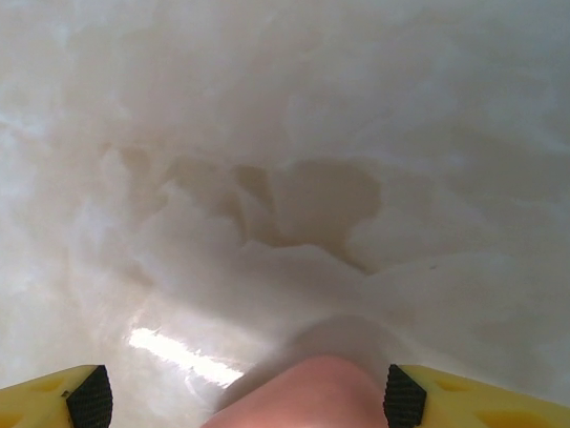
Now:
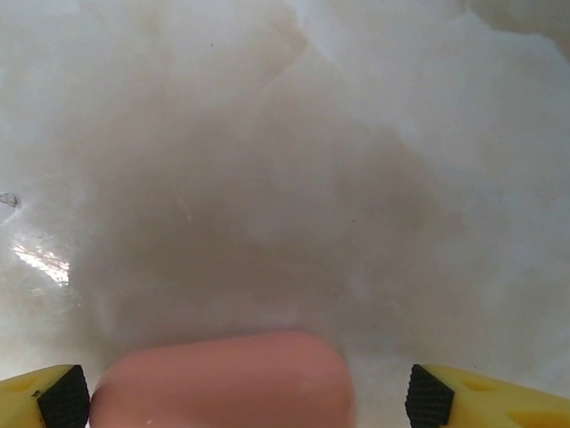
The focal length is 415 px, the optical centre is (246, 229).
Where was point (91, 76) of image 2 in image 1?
[40, 324]
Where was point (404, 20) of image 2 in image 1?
[209, 255]
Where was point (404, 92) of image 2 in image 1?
[224, 301]
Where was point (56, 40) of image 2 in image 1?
[18, 307]
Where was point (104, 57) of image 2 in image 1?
[44, 312]
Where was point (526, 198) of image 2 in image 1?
[344, 364]
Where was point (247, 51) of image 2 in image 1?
[119, 294]
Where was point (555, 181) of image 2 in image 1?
[363, 347]
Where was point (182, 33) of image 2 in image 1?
[81, 290]
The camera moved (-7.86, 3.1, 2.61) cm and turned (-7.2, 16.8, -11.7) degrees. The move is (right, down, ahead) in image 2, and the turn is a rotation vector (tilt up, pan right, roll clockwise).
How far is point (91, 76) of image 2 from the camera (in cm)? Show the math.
Match in image 1: (40, 324)
Lens distortion: small
Without the rotation = (40, 324) rotated by (7.2, -16.8, 11.7) degrees = (-152, 219)
Parallax in x = -152 - 91 = -243 px
Pixels from centre = -152 - 246 = -398 px
Depth = (focal length * move right - pixels from centre * move ahead) / parallax = (415 * (-7.86) - (-398) * 2.61) / (-243) = (-3261.9 - (-1038.78)) / (-243) = -2223.12 / (-243) = 9.1 cm
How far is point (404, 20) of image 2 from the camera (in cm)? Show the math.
Match in image 1: (209, 255)
Lens distortion: small
Without the rotation = (209, 255) rotated by (7.2, -16.8, 11.7) degrees = (80, 181)
Parallax in x = 80 - 404 = -324 px
Pixels from centre = 80 - 246 = -166 px
Depth = (focal length * move right - pixels from centre * move ahead) / parallax = (415 * (-7.86) - (-166) * 2.61) / (-324) = (-3261.9 - (-433.26)) / (-324) = -2828.64 / (-324) = 8.7 cm
